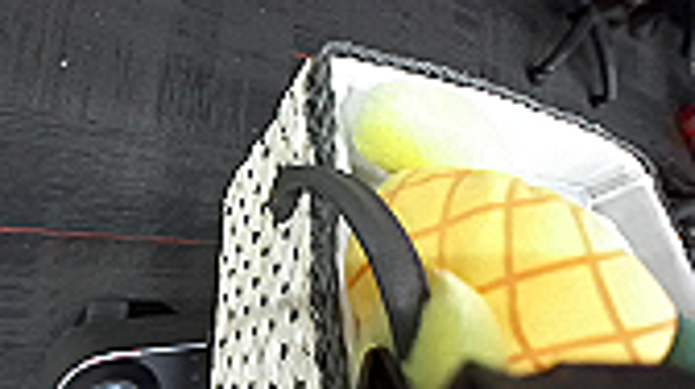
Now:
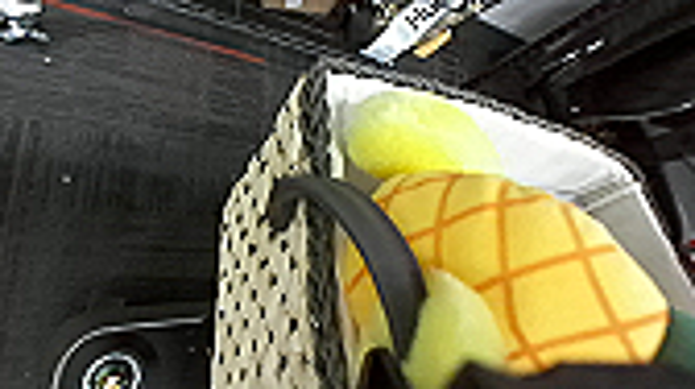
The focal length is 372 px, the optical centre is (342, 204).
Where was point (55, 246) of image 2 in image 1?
[59, 208]
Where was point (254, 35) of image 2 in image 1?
out of view
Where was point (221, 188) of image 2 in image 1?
[234, 153]
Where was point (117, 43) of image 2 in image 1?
out of view
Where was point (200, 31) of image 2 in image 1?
out of view
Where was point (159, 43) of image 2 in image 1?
out of view
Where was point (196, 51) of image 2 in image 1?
out of view
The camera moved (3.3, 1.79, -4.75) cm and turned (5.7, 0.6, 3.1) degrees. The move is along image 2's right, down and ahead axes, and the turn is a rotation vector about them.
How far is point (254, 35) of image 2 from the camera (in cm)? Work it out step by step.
Match in image 1: out of view, so can't triangulate
Estimated depth ≈ 92.6 cm
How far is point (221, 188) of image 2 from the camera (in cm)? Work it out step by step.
Match in image 1: (234, 153)
Lens distortion: small
With the camera's turn undone = (234, 153) rotated by (-5.7, -0.6, -3.1) degrees = (229, 196)
Shift in x = 229 − 221 = 8 px, too small to triangulate
Estimated depth ≈ 80.8 cm
